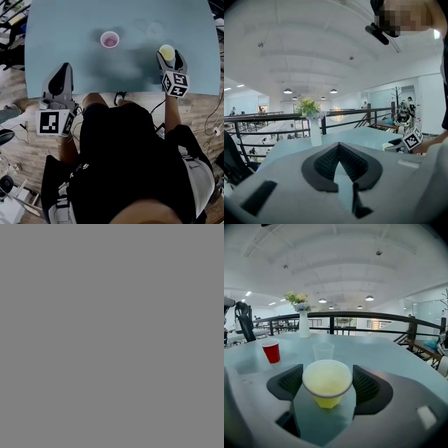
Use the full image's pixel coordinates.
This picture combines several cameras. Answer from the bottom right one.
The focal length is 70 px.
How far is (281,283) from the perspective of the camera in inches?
89.37

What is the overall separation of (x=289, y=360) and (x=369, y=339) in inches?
23.90

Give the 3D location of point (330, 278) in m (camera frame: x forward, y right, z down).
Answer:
(3.336, -0.242, -3.619)

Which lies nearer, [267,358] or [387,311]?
[267,358]

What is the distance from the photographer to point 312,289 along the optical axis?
426.0cm

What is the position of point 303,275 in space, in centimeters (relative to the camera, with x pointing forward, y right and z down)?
(271.3, -180.1, -354.1)

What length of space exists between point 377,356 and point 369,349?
8.7cm

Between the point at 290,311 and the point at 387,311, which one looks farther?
the point at 290,311

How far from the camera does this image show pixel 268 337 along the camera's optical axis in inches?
18.79

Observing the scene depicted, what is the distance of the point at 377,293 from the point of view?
4170 millimetres

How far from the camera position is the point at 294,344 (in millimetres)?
392

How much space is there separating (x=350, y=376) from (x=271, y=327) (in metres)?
1.74

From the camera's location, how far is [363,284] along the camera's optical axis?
3702 mm

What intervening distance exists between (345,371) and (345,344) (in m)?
0.37

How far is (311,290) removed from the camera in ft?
14.31

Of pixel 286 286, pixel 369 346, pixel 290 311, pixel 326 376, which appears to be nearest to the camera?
pixel 326 376

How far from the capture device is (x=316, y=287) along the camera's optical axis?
13.347ft
